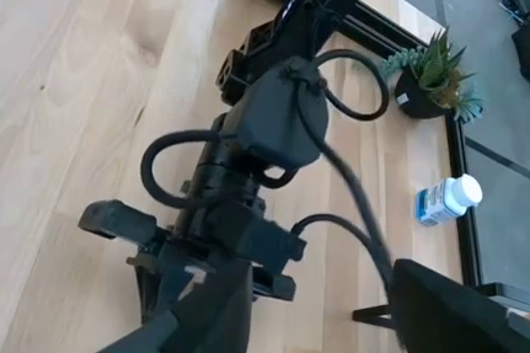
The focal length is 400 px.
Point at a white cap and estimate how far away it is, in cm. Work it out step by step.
Location: (467, 192)
Opposite edges: (456, 180), (478, 202)
Span in pixels = √((478 − 456)² + (202 − 180)²) = 31 px
Actual span ≈ 4.0 cm
Distance from the camera = focal length × actual span / span in pixels = 400 × 4.0 / 31 = 51.6 cm
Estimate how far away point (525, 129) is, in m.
2.888
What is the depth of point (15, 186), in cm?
32.9
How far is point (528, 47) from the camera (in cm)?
326.0
